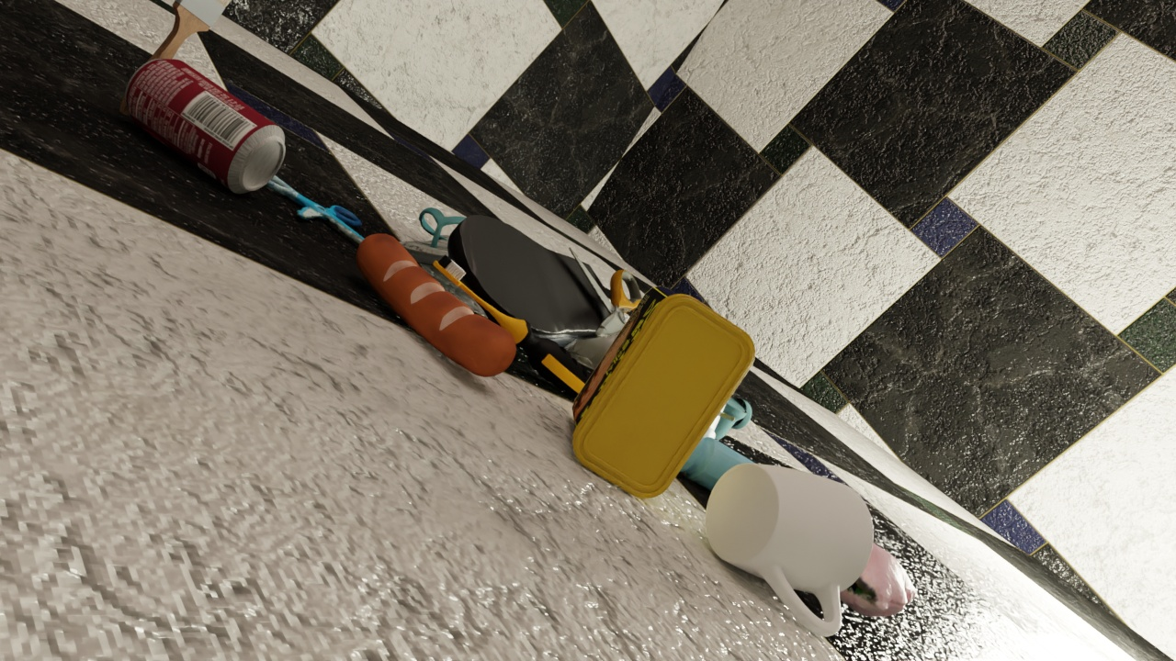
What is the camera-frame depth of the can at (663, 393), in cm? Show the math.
Edge pixels: (712, 309), (600, 476)
Real span parallel to the image plane: about 14.7 cm
Apparent span = sqrt((712 - 600)^2 + (476 - 309)^2) = 201 px
Focal length: about 840 px
Distance = focal length * real span / apparent span = 840 * 14.7 / 201 = 61.4 cm
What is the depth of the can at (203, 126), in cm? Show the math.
Edge pixels: (134, 72), (276, 173)
Real span parallel to the image plane: about 13.8 cm
Apparent span = sqrt((276 - 134)^2 + (173 - 72)^2) = 174 px
Distance = focal length * real span / apparent span = 840 * 13.8 / 174 = 66.6 cm
